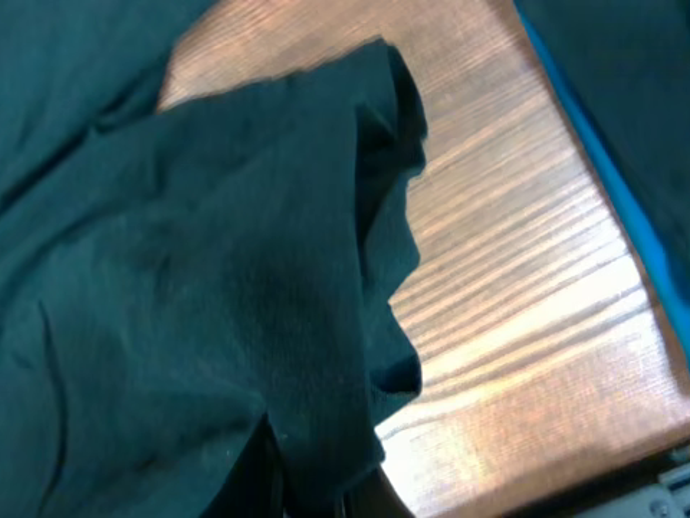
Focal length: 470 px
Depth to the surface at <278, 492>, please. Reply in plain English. The surface at <278, 492> lies at roughly 6.0 cm from the camera.
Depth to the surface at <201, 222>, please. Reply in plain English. The surface at <201, 222> lies at roughly 26.9 cm from the camera.
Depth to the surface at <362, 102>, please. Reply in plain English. The surface at <362, 102> lies at roughly 26.4 cm from the camera.
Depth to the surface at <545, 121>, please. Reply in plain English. The surface at <545, 121> lies at roughly 26.8 cm from the camera.
